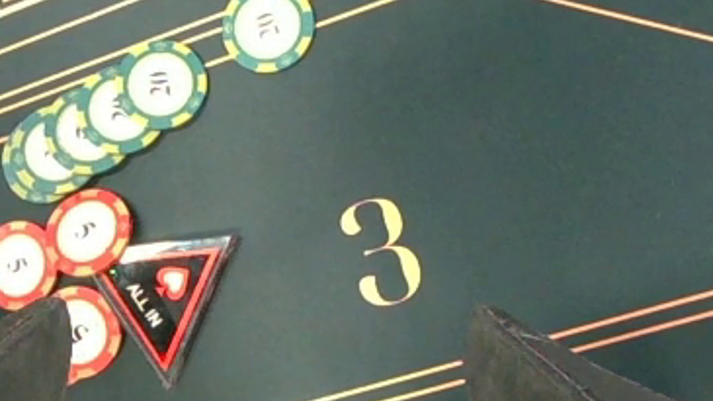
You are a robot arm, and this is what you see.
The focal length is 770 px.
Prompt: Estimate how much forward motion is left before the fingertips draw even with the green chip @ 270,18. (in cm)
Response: 19.5 centimeters.

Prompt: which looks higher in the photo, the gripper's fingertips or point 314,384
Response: The gripper's fingertips.

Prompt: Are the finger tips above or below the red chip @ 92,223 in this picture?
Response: Below.

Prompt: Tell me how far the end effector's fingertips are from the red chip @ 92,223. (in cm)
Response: 20.1 centimeters.

